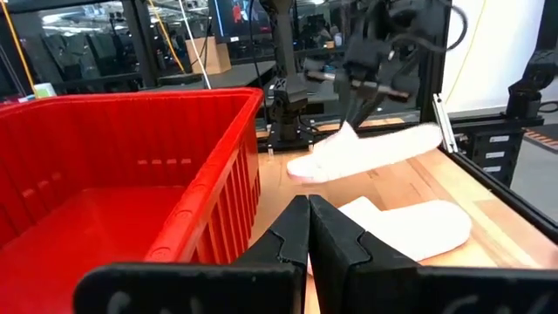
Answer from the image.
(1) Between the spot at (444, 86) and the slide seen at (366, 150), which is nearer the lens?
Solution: slide seen at (366, 150)
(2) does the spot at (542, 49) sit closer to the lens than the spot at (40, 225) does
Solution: No
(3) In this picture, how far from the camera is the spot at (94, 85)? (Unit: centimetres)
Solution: 325.7
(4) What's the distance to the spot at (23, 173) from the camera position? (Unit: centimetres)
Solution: 49.4
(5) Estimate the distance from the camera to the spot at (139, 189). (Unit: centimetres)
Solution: 60.6
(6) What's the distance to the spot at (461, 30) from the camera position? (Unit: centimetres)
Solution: 62.6
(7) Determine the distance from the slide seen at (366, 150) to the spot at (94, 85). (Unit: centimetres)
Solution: 375.2
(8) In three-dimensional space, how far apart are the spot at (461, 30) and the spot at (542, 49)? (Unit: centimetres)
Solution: 17.9
